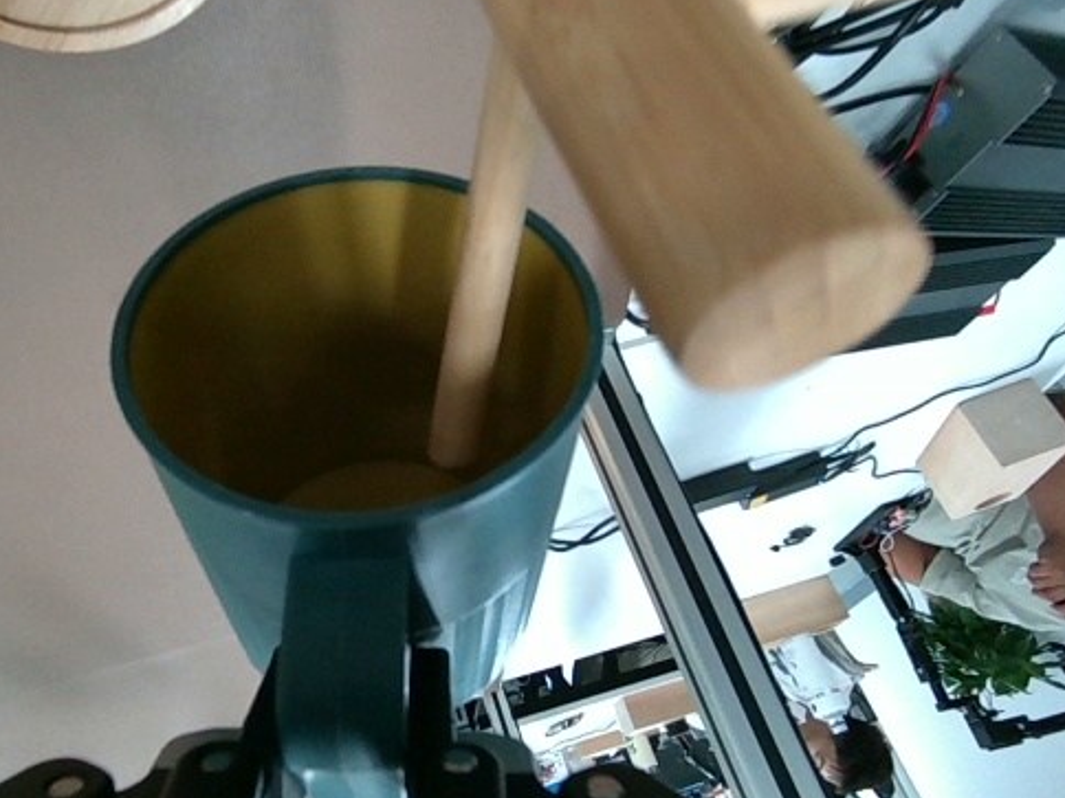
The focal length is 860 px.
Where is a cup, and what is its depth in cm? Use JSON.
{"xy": [280, 330], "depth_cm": 18.8}
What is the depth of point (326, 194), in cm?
17.3
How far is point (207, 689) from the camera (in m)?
1.17
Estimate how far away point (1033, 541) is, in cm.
161.8
